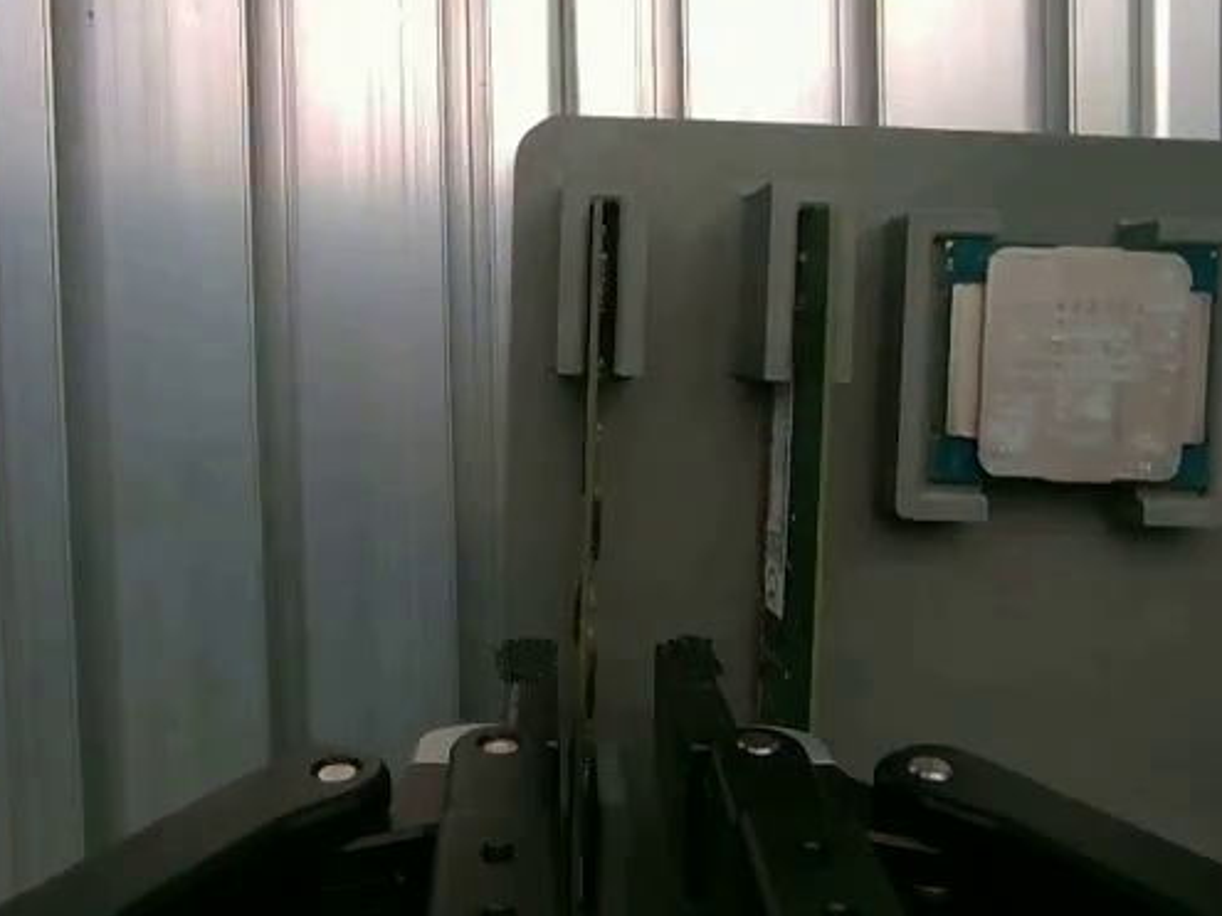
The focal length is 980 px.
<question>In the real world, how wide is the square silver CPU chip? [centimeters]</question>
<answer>4.3 cm</answer>
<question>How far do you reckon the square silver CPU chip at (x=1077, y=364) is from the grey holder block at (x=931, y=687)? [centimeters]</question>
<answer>7.0 cm</answer>
